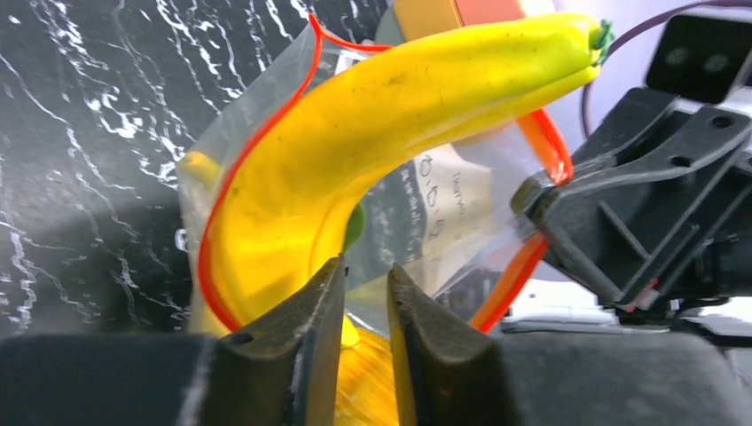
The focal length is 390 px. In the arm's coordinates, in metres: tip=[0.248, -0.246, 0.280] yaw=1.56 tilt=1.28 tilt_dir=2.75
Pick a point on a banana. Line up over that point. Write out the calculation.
Banana: pixel (452, 83)
Spot straight below the gripper: (117, 284)
Offset right in the image ≈ -0.028 m, after correcting for the viewing angle (in raw pixels, the point is right of the landing spot)
Offset up in the image ≈ 0.043 m
Image right, in the arm's axes = (cos(yaw), sin(yaw)) = (cos(1.56), sin(1.56)) = (0.011, 1.000)
Image up, in the arm's axes = (-sin(yaw), cos(yaw)) = (-1.000, 0.011)
Move = offset right × image right + offset up × image up = -0.028 × (0.011, 1.000) + 0.043 × (-1.000, 0.011) = (-0.043, -0.028) m
Goal = tip + move = (0.248, -0.246) + (-0.043, -0.028) = (0.205, -0.274) m
Distance to move = √((-0.043)² + (-0.028)²) = 0.051 m
Lined up before the move (within 0.02 m)? 0.051 ≥ 0.02, so no
